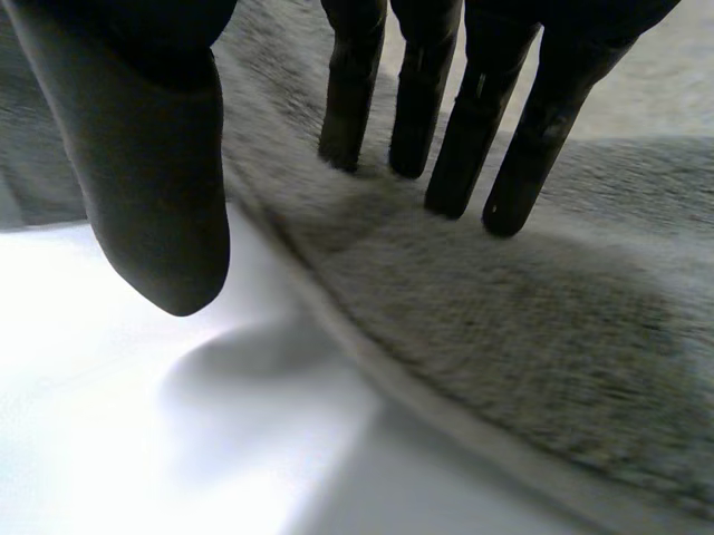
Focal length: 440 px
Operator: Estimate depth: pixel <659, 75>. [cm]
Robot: ~52.3 centimeters
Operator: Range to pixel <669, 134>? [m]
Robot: ~0.536 meters
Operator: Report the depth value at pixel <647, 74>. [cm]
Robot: ~52.9 centimeters
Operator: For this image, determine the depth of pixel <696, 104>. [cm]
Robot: ~51.6 centimeters
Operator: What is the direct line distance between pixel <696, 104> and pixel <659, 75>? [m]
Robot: ~0.054 meters
